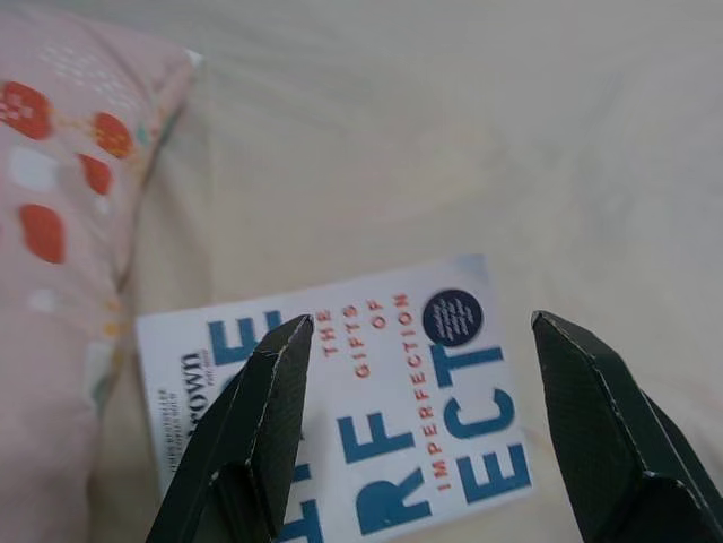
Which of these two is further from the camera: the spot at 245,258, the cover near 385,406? the spot at 245,258
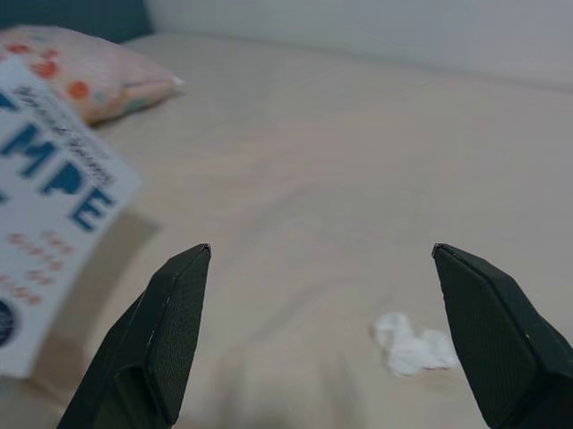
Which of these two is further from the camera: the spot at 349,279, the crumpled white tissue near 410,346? the spot at 349,279
